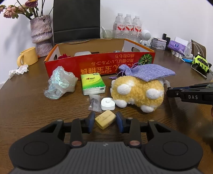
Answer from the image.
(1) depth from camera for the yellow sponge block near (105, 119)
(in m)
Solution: The camera is 0.155 m from the yellow sponge block near (105, 119).
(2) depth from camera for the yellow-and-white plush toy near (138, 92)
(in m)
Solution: The camera is 0.164 m from the yellow-and-white plush toy near (138, 92).
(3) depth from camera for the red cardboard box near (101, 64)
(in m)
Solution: The camera is 0.255 m from the red cardboard box near (101, 64).
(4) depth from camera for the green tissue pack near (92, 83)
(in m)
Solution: The camera is 0.221 m from the green tissue pack near (92, 83).
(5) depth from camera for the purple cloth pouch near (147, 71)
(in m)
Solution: The camera is 0.182 m from the purple cloth pouch near (147, 71).
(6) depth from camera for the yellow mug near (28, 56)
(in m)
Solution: The camera is 0.359 m from the yellow mug near (28, 56).
